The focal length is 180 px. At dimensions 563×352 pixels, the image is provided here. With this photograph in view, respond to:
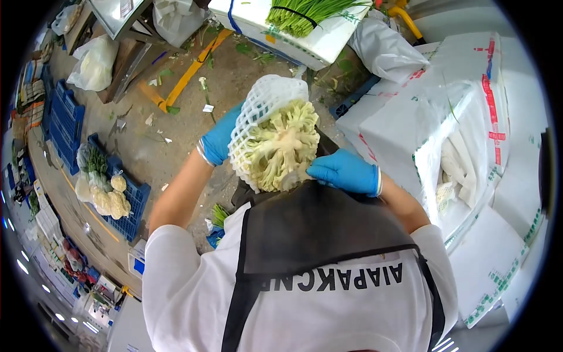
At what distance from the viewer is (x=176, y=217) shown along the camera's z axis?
29.4 centimetres

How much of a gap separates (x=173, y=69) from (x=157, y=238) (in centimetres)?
146.3

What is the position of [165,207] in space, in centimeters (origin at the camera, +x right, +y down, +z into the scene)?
(-20.9, 6.3, 28.5)

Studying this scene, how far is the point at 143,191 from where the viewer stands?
4.647 feet

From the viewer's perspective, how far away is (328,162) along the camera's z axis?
0.30m

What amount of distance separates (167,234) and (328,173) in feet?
0.91

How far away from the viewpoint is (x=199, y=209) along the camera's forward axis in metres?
1.65

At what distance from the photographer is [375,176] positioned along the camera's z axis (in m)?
0.27

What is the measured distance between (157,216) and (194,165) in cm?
13.4

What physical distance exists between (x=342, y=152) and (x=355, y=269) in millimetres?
196

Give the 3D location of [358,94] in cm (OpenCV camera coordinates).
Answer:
(58.0, -57.9, 112.0)

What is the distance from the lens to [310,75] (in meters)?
1.19

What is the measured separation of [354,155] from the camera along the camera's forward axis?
0.949 ft

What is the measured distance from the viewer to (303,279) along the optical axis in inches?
5.91

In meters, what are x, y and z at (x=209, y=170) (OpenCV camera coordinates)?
(-0.123, -0.006, 0.310)

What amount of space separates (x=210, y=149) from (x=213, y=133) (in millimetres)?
27

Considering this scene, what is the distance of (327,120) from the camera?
1.32 metres
